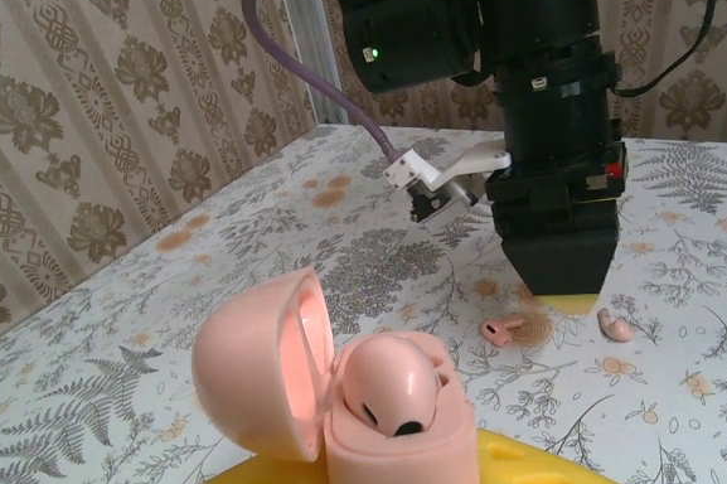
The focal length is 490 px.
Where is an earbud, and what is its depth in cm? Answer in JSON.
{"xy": [391, 383], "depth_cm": 6.1}
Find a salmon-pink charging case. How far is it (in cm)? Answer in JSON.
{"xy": [269, 368], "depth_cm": 5.6}
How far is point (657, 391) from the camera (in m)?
0.297
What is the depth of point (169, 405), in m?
0.355
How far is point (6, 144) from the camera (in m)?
0.471
